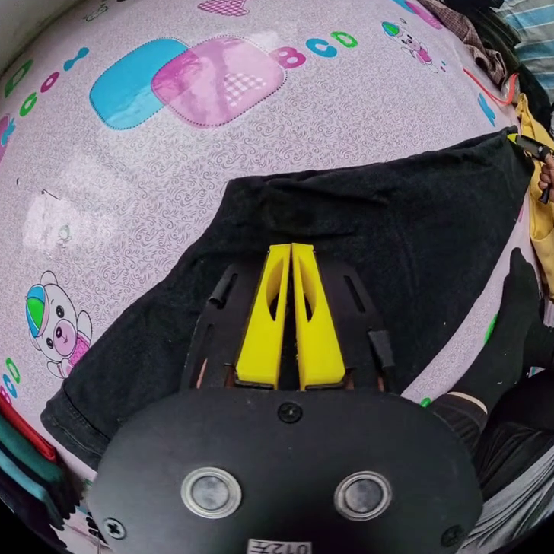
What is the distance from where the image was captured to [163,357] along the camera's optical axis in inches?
7.70

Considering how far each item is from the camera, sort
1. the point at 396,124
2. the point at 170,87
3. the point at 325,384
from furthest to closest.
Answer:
the point at 396,124, the point at 170,87, the point at 325,384

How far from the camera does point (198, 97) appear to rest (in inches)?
7.82

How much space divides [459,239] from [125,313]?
1.574ft

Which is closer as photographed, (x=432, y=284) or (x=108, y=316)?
(x=108, y=316)

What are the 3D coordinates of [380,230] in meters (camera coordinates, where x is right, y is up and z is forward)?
(0.130, 0.056, 0.245)

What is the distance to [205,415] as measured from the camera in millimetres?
51

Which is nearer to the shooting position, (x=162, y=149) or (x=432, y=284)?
(x=162, y=149)

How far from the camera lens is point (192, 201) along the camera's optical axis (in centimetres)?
21.4

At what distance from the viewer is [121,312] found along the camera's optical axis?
0.695ft

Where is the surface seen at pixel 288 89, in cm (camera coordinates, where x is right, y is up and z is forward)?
(1.4, 24.6, 21.4)

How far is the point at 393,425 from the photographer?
0.046 m

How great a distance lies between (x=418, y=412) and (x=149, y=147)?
1.013 feet

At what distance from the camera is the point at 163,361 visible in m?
0.195

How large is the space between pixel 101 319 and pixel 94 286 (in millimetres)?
40

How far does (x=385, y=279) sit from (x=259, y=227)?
0.170m

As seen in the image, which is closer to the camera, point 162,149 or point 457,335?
point 162,149

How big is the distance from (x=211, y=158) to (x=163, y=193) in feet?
0.222

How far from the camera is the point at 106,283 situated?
20.5cm

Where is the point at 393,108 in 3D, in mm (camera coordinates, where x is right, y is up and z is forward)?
(187, 265, 243)

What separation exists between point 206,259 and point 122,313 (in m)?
0.118

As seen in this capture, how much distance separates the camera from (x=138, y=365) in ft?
0.641

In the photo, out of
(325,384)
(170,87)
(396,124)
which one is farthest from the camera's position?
(396,124)
